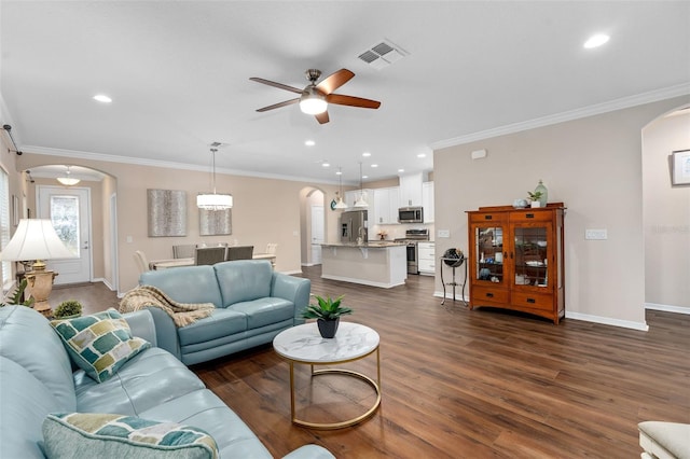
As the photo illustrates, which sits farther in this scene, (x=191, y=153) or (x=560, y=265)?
(x=191, y=153)

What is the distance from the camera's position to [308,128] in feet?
14.9

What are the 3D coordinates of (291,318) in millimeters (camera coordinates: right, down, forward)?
(-583, 971, 3479)

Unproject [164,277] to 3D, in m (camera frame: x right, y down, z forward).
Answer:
(-1.78, 0.47, 3.15)

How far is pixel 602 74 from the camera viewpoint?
301 centimetres

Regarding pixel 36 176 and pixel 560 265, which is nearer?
pixel 560 265

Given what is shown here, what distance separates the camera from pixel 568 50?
2.57 meters

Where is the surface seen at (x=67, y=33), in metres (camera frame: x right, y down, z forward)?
(-1.95, -1.38, 2.24)

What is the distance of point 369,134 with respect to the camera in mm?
4828

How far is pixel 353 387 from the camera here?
2.54 metres

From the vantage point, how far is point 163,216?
6.39 m

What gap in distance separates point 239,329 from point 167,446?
98.3 inches

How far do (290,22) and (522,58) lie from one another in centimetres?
195

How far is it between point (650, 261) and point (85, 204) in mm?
11181

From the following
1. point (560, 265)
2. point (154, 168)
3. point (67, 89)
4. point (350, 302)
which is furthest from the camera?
point (154, 168)

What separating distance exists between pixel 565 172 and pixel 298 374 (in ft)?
13.2

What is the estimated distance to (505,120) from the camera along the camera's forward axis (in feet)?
13.9

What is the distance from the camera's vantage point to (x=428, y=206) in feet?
26.4

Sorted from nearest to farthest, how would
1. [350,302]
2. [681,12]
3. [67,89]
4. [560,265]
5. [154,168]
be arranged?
[681,12] < [67,89] < [560,265] < [350,302] < [154,168]

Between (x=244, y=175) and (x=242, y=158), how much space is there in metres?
1.35

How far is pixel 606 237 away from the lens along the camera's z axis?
3.83 m

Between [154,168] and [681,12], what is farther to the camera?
[154,168]

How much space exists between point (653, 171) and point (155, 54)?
6130mm
